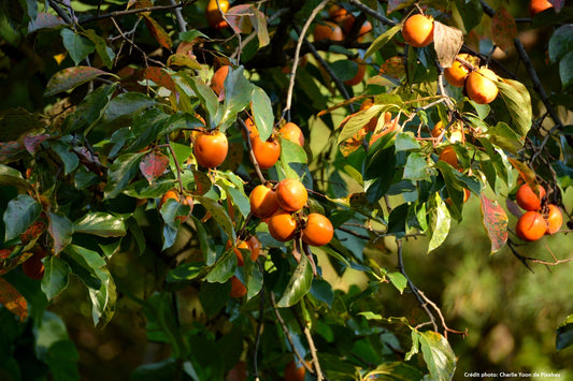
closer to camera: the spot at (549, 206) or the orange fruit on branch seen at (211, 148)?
In the comparison between the spot at (549, 206) and the orange fruit on branch seen at (211, 148), the closer to the camera is the orange fruit on branch seen at (211, 148).
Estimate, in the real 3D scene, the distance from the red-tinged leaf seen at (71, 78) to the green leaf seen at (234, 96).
The straight-line distance between the red-tinged leaf seen at (71, 78) and the green leaf seen at (234, 96) is 0.29m.
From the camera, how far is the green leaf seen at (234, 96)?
The distance from the camera to the green leaf seen at (234, 96) is 1.59m.
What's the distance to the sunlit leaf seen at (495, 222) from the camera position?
The camera is separated from the sunlit leaf seen at (495, 222) by 1.67m.
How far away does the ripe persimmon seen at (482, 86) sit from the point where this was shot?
In this image, the depth of the ripe persimmon seen at (482, 86) is roughly 1.69m.
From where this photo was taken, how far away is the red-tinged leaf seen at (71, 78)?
By my estimate, the red-tinged leaf seen at (71, 78) is 1.68m from the camera.
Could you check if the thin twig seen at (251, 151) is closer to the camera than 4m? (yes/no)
Yes.
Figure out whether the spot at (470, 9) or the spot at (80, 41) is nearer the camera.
Looking at the spot at (80, 41) and the spot at (470, 9), the camera sits closer to the spot at (80, 41).
